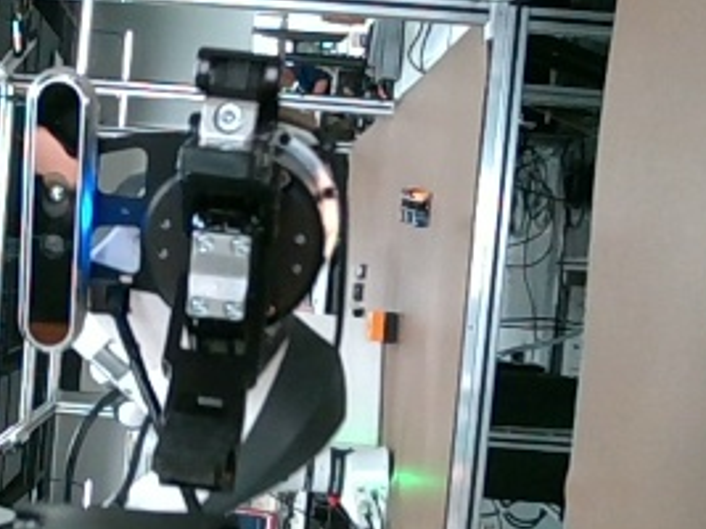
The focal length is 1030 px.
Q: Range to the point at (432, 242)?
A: ~7.6 feet
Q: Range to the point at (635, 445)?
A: ~3.5 feet
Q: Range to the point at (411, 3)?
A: ~6.2 feet
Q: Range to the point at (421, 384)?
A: ~7.4 feet
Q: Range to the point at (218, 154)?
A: ~1.3 feet
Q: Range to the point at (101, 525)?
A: ~0.5 feet
